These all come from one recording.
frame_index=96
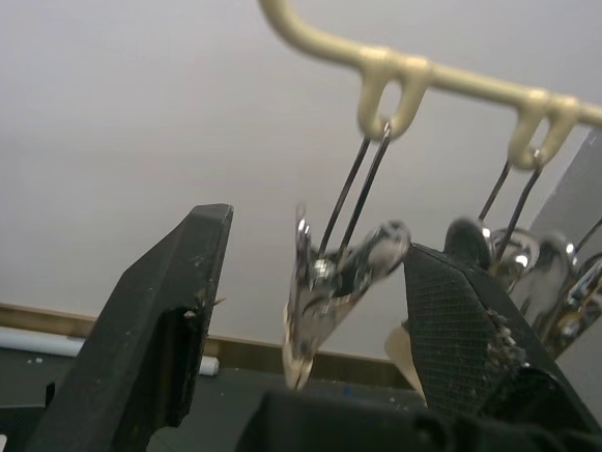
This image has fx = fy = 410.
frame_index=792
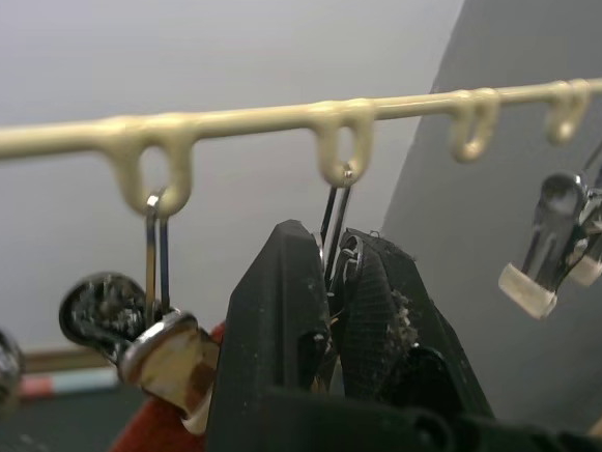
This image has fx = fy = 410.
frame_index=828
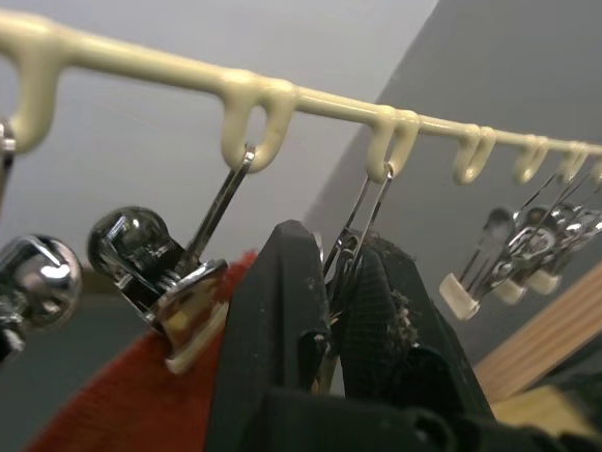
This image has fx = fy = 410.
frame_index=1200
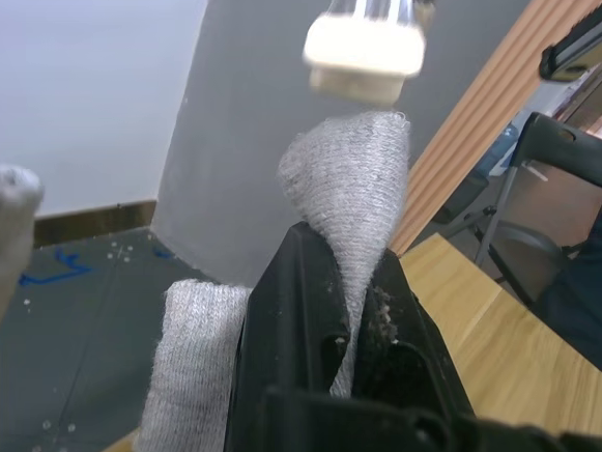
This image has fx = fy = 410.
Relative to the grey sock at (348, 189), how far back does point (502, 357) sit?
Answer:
Something like 10.5 inches.
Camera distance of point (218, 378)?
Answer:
I'd say 3.0 inches.
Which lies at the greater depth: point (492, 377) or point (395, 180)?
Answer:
Point (492, 377) lies farther out.
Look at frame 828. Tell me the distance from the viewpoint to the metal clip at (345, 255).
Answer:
I'd say 3.5 inches.
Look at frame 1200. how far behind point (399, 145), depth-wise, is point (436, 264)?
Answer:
It's 13.2 inches deeper.
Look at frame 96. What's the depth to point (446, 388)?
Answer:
The depth is 3.1 inches.
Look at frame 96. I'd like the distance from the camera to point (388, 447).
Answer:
Point (388, 447) sits about 2.0 inches away.
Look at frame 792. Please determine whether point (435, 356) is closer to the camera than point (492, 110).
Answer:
Yes.
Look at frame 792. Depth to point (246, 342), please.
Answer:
Approximately 2.5 inches.
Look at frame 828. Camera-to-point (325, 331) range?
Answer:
About 2.5 inches.
